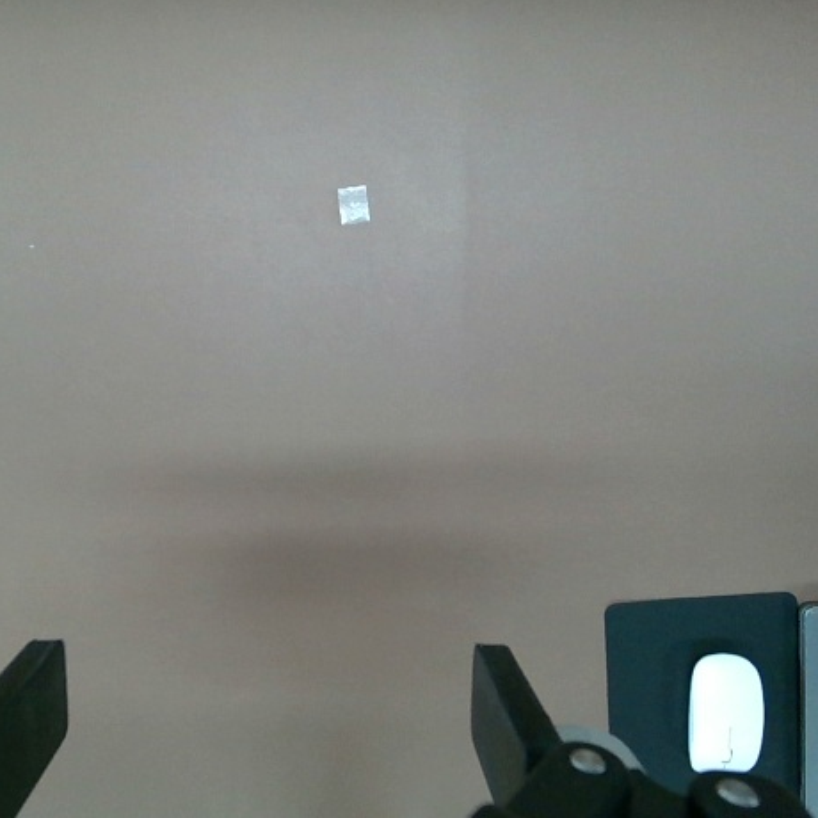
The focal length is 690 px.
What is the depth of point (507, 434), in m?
0.583
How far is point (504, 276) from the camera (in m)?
0.566
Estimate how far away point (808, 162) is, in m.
0.538
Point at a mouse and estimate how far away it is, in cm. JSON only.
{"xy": [724, 712], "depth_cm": 57.8}
